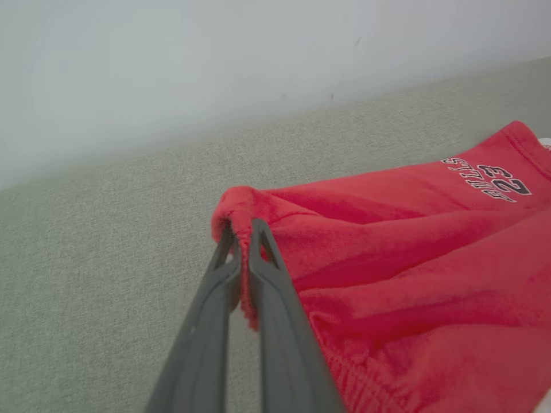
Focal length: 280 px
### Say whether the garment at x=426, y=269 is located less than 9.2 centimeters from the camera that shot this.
No

